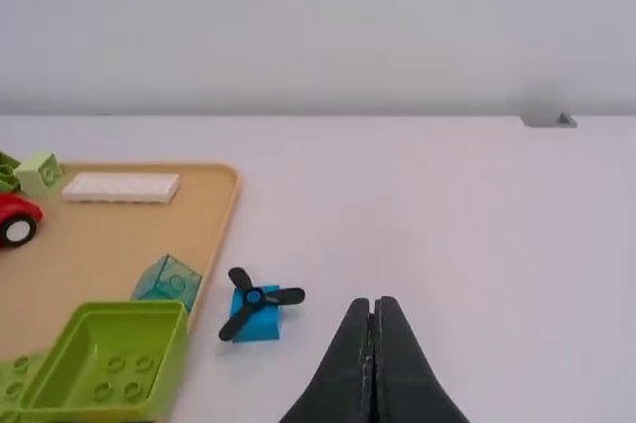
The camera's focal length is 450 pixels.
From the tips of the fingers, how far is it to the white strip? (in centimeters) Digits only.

41.2

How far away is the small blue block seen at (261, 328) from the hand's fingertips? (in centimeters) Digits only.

22.0

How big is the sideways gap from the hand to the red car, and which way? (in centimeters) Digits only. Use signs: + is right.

-28.5

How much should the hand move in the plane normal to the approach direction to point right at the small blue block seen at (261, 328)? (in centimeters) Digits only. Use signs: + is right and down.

(-7.1, 15.3)

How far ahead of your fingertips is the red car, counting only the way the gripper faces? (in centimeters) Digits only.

23.2

